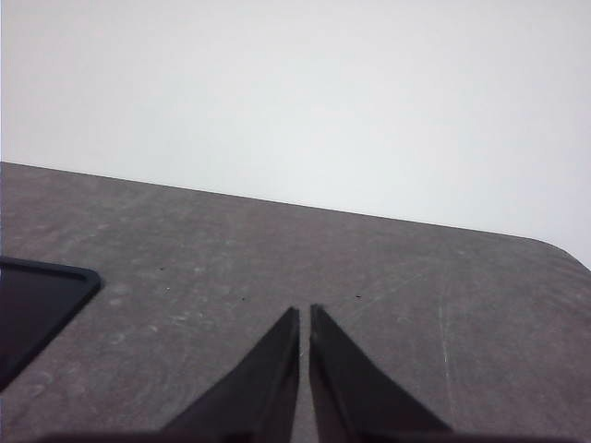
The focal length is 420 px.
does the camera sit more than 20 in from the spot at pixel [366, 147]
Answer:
yes
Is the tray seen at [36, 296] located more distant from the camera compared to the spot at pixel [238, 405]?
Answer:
yes
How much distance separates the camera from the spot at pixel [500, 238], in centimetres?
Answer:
around 73.3 cm
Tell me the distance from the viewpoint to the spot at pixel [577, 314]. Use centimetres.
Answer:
around 51.3 cm
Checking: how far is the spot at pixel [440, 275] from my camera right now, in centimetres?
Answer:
around 56.0 cm
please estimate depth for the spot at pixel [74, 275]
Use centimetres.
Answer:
around 42.7 cm
